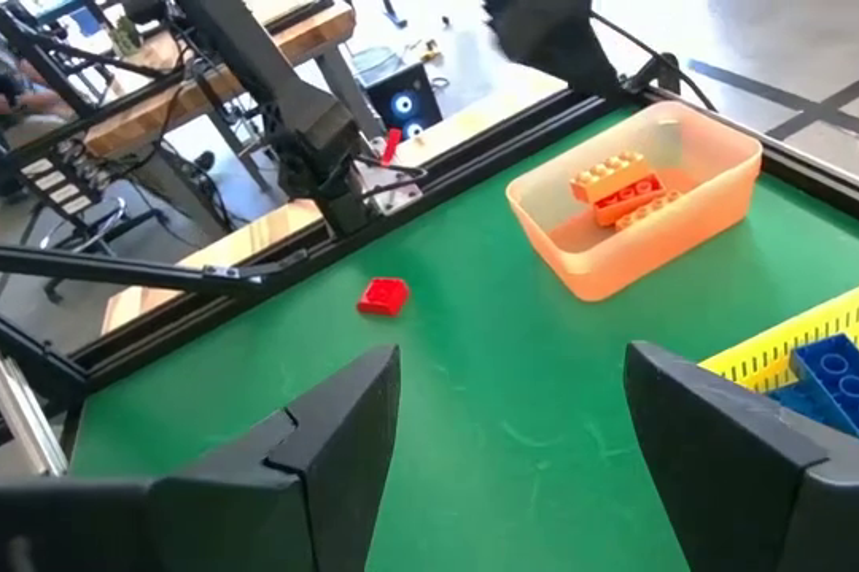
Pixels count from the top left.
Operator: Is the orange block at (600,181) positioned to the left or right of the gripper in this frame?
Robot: right
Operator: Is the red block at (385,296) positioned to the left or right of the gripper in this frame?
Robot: left
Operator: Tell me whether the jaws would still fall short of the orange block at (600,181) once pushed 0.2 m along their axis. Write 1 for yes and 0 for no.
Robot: 1
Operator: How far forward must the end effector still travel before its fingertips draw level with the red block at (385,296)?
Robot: 37.6 cm
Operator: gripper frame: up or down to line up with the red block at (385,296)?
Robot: down
